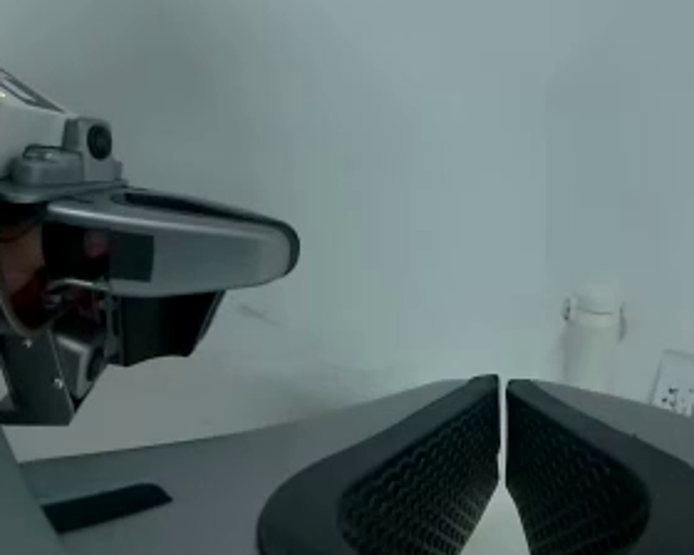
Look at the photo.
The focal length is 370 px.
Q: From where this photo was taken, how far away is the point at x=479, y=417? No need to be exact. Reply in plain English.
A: The distance from the camera to the point at x=479, y=417 is 10 cm.
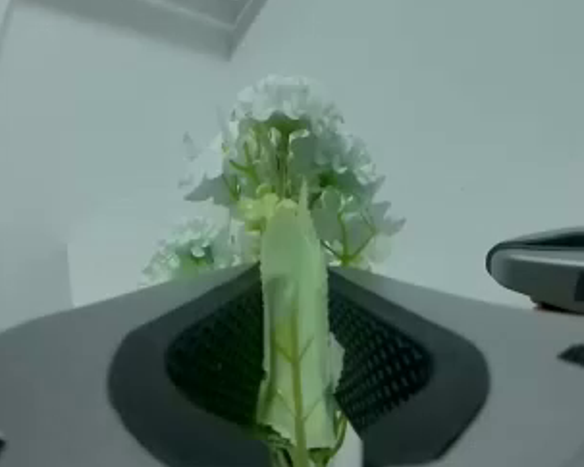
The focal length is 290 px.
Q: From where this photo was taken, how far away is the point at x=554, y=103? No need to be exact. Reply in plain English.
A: The distance from the camera to the point at x=554, y=103 is 40 cm.
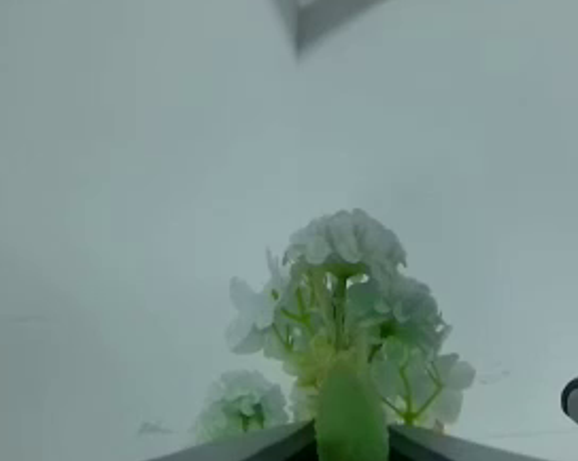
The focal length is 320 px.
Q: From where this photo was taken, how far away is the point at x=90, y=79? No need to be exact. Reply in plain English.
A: The distance from the camera to the point at x=90, y=79 is 23 cm.
